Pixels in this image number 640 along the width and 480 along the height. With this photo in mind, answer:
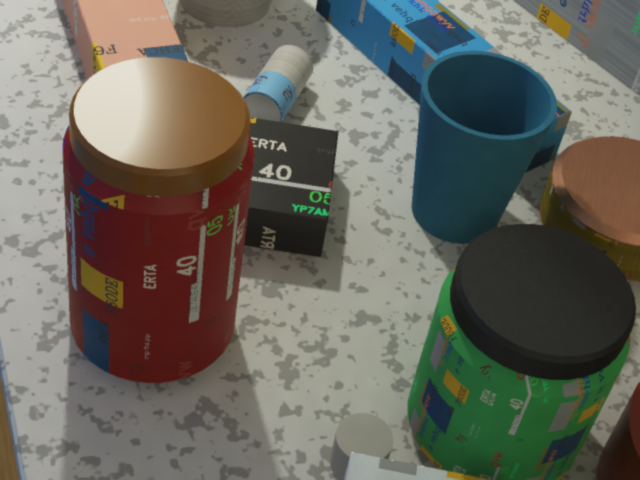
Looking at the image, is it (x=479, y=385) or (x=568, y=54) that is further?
(x=568, y=54)

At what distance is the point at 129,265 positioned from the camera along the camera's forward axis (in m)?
0.49

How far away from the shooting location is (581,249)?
50.3 cm

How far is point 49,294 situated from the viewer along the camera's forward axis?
0.58 metres

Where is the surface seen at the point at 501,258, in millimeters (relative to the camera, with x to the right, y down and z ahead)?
(76, 8, 494)

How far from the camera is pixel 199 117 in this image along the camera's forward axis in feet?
1.56

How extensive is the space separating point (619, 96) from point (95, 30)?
12.92 inches

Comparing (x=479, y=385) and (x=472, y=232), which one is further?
(x=472, y=232)

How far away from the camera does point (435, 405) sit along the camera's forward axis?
0.51 m

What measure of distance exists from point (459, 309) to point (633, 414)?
9.8cm

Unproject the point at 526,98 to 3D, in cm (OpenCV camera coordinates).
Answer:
(10.8, -7.4, 61.8)

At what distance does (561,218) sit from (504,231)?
13.4 cm

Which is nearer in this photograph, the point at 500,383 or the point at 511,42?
the point at 500,383

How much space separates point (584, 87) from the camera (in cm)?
74.9

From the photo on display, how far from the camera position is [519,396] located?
1.554 feet

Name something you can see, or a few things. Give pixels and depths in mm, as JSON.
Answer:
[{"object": "battery", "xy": [279, 83], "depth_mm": 673}, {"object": "cup", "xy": [469, 160], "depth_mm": 585}]

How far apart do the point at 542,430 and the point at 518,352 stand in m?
0.05

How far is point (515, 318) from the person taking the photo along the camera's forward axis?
472mm
